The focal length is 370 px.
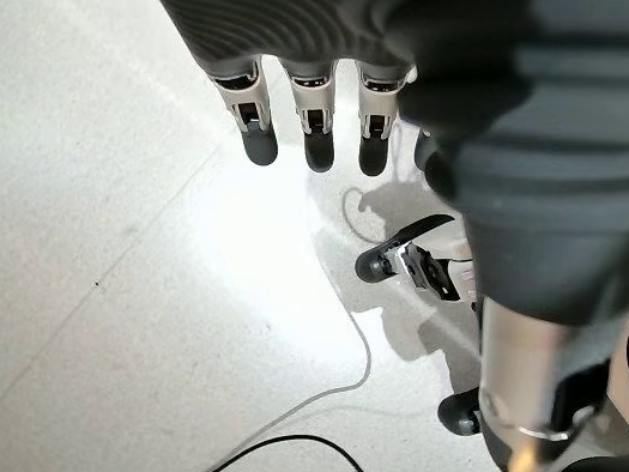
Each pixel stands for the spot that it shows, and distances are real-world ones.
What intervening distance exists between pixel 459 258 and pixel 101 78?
681mm

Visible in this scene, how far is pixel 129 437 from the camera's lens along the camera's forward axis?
661mm

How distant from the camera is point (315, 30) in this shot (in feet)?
0.263

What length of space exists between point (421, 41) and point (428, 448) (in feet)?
2.402

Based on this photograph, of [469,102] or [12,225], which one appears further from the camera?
[12,225]

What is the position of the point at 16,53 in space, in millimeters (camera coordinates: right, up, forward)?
(-518, 318, 707)

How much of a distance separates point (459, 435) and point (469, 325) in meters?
0.185

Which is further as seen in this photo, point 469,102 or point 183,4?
point 183,4

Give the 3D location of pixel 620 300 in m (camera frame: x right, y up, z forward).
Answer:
(0.062, -0.013, 0.072)

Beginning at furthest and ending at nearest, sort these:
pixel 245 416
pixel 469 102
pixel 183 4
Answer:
pixel 245 416, pixel 183 4, pixel 469 102

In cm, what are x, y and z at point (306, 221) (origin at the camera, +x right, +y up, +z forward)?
(-1.4, 2.6, 67.1)

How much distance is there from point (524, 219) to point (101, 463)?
816mm

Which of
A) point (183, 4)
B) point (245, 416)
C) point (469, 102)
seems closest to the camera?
point (469, 102)

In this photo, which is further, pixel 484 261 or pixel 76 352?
pixel 76 352

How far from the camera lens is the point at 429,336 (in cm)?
65.1

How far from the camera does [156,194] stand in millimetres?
686

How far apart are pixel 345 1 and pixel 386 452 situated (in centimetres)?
72.3

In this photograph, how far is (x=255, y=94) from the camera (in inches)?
5.53

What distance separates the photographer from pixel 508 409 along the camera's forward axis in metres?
0.094

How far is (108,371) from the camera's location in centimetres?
67.0

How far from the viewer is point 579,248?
64 mm

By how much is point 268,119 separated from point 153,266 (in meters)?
0.588

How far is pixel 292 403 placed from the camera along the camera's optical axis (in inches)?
25.62
